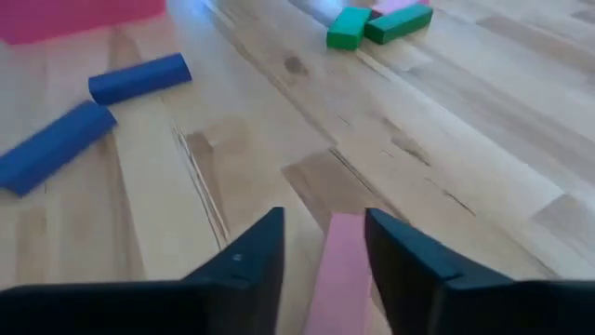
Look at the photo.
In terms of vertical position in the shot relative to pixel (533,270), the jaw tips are further up.
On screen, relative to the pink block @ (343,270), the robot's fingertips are higher.
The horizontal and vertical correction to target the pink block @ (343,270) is 0.009 m to the right and 0.040 m down.
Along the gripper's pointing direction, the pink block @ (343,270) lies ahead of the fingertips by 0.021 m.
